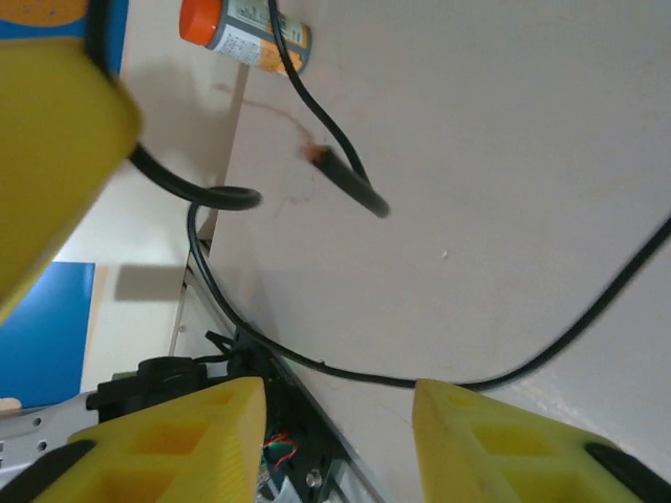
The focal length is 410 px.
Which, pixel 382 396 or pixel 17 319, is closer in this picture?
pixel 382 396

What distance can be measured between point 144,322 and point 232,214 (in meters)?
0.251

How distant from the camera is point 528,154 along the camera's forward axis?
0.695ft

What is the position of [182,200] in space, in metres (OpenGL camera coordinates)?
(-0.222, 0.075, -0.605)

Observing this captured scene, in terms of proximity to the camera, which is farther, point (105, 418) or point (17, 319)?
point (17, 319)

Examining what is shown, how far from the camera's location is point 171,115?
536mm

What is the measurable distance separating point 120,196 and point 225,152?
0.507ft

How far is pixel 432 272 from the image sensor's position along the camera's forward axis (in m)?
0.258

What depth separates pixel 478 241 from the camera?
0.763 feet

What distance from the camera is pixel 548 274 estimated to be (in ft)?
0.657

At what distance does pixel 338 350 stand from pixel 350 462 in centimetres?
8.3

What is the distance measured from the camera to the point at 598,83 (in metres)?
0.187

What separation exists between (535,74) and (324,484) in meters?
0.316

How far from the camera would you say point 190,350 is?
0.601 metres

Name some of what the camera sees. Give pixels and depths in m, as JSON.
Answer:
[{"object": "bottle", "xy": [243, 31], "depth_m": 0.347}]

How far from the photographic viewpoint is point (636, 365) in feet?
0.555

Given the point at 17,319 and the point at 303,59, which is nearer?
the point at 303,59

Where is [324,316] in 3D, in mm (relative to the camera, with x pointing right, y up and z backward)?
(-8, -55, -346)
